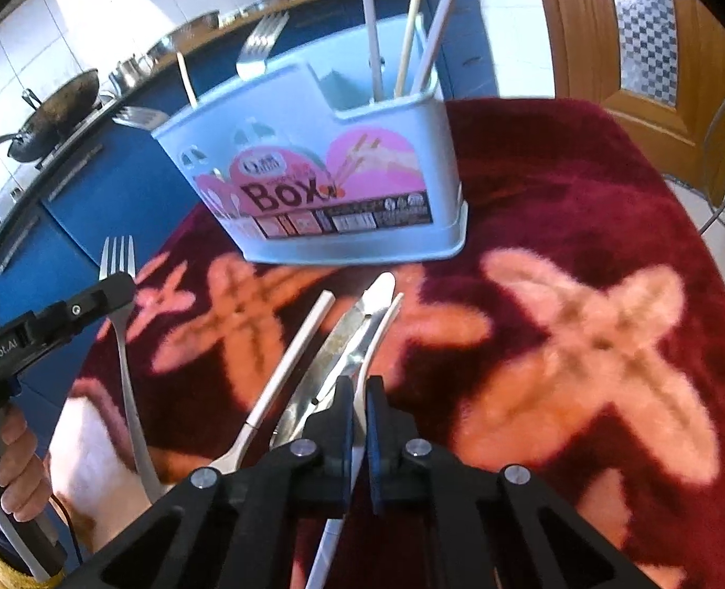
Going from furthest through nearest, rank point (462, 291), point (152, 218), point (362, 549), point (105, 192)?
1. point (152, 218)
2. point (105, 192)
3. point (462, 291)
4. point (362, 549)

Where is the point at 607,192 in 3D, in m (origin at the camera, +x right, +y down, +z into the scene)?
(0.192, -0.081, 0.189)

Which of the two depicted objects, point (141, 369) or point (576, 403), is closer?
point (576, 403)

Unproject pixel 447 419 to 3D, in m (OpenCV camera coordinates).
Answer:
(0.037, 0.054, 0.129)

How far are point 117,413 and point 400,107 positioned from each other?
28.8cm

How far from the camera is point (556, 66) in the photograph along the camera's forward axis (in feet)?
2.960

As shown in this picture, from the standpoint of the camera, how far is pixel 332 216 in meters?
0.195

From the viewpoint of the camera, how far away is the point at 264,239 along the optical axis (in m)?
0.236

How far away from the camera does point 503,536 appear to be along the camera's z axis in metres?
0.052

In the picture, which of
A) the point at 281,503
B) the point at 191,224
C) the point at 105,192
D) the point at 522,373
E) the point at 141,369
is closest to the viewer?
the point at 281,503

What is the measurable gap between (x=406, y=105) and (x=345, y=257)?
0.115 m

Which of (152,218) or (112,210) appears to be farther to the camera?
(152,218)

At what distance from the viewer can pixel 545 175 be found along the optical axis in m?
0.222

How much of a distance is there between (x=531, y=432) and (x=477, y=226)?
14.2cm

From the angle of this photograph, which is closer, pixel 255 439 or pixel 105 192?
pixel 255 439

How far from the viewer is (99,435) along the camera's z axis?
18.3cm

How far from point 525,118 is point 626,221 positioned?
190mm

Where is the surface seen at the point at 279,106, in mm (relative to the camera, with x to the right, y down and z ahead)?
(-41, -94, 137)

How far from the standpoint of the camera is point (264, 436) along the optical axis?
149 millimetres

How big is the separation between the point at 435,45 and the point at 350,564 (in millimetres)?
214

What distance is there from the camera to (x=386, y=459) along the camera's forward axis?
76 mm

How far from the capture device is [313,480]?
2.73 inches

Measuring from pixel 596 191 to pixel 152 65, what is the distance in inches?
44.37
